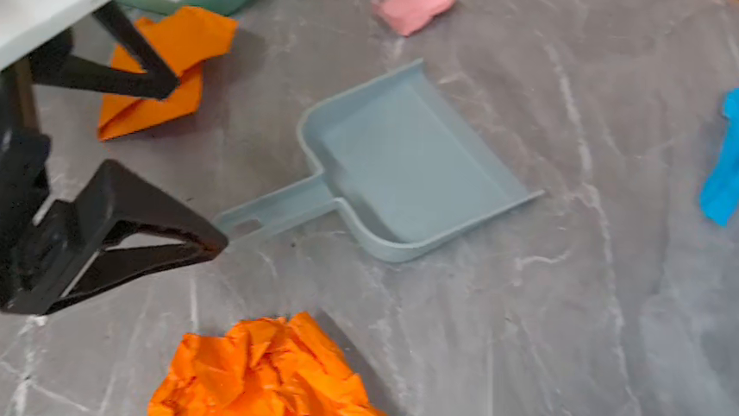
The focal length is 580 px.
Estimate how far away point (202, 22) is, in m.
0.408
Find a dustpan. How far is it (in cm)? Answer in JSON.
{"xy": [405, 172], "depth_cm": 37.6}
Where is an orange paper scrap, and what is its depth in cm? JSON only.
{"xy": [261, 406], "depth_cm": 29.9}
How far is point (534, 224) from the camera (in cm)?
35.5
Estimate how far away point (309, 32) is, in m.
0.437
